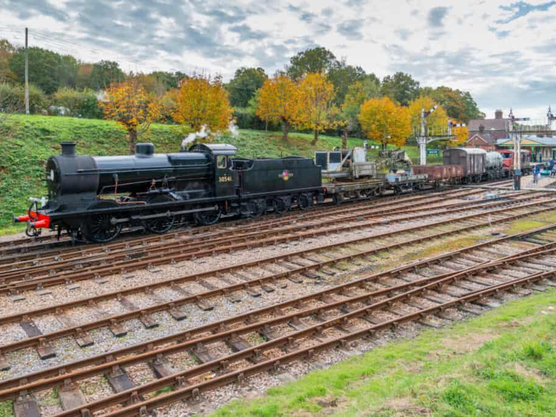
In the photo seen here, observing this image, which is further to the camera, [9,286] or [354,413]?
[9,286]

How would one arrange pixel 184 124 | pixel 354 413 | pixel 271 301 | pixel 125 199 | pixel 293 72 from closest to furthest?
1. pixel 354 413
2. pixel 271 301
3. pixel 125 199
4. pixel 184 124
5. pixel 293 72

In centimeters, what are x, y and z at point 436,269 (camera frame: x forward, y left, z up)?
(1167, -440, -170)

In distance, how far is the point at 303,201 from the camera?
21585mm

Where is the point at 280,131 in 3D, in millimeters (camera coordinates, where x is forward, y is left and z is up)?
(53819, -320, 9785)

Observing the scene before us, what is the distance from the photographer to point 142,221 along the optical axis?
15576 millimetres

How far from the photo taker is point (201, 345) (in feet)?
24.5

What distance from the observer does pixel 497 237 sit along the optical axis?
50.2ft

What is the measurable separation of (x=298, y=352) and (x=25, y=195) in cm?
2013

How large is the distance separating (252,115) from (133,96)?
26.6 m

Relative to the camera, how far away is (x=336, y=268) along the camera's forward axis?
39.0ft

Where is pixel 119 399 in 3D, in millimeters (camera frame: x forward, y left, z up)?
(5859, 2169, -2623)

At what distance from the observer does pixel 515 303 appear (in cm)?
933

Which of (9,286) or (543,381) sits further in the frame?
(9,286)

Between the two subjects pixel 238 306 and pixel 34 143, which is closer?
pixel 238 306

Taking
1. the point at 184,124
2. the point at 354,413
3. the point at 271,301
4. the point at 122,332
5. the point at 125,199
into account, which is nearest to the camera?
the point at 354,413

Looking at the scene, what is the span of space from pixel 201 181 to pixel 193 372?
11.9m

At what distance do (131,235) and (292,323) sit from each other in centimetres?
981

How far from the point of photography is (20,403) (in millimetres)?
5977

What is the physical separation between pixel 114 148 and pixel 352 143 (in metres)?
35.1

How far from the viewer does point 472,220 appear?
1867 centimetres

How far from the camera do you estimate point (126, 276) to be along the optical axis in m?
11.2

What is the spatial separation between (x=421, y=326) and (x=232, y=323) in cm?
376
